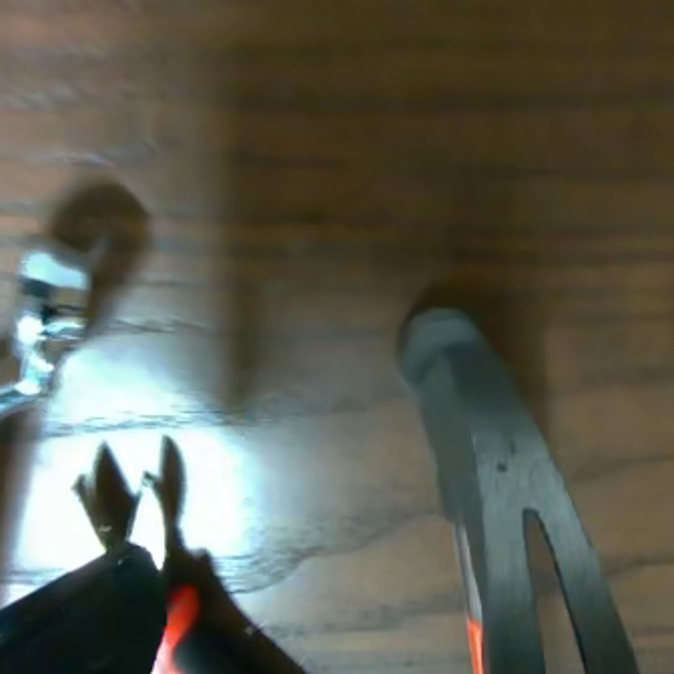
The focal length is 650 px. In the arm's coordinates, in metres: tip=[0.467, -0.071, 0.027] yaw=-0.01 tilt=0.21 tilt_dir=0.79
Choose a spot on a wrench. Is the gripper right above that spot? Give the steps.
Wrench: at (7, 392)
Spot straight below the gripper: (405, 488)
Gap right in the picture ≈ -0.061 m
Gap up in the picture ≈ 0.027 m
Picture right, in the arm's axes = (cos(yaw), sin(yaw)) = (cos(-0.01), sin(-0.01)) = (1.000, -0.010)
Picture up, in the arm's axes = (-sin(yaw), cos(yaw)) = (0.010, 1.000)
Move = gap right × picture right + gap up × picture up = -0.061 × (1.000, -0.010) + 0.027 × (0.010, 1.000) = (-0.061, 0.028) m
Goal = tip + move = (0.467, -0.071) + (-0.061, 0.028) = (0.406, -0.043) m
Length of the move = √((-0.061)² + 0.028²) = 0.067 m
Lined up (within 0.02 m)? 0.067 ≥ 0.02, so no
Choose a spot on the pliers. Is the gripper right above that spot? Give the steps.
Pliers: at (171, 484)
Spot straight below the gripper: (405, 488)
Gap right in the picture ≈ -0.044 m
Gap up in the picture ≈ 0.003 m
Picture right, in the arm's axes = (cos(yaw), sin(yaw)) = (cos(-0.01), sin(-0.01)) = (1.000, -0.010)
Picture up, in the arm's axes = (-sin(yaw), cos(yaw)) = (0.010, 1.000)
Move = gap right × picture right + gap up × picture up = -0.044 × (1.000, -0.010) + 0.003 × (0.010, 1.000) = (-0.044, 0.003) m
Goal = tip + move = (0.467, -0.071) + (-0.044, 0.003) = (0.423, -0.068) m
Length of the move = √((-0.044)² + 0.003²) = 0.044 m
Lined up (within 0.02 m)? 0.044 ≥ 0.02, so no
